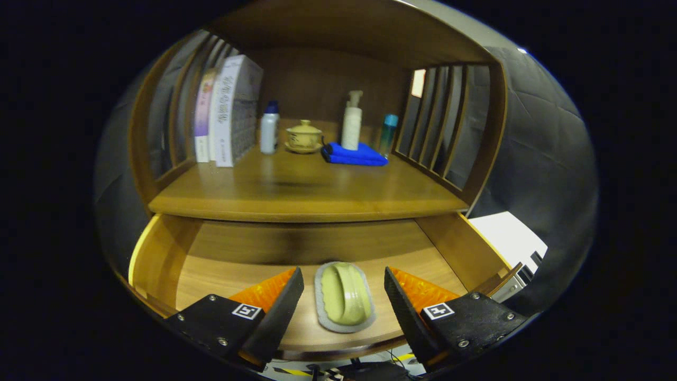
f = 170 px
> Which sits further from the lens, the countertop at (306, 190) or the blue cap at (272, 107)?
the blue cap
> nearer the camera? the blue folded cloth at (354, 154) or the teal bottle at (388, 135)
the blue folded cloth
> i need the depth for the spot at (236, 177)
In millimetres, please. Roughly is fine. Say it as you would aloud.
two hundred thirty-four millimetres
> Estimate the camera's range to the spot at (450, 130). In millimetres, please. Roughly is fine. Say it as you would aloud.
three hundred eight millimetres
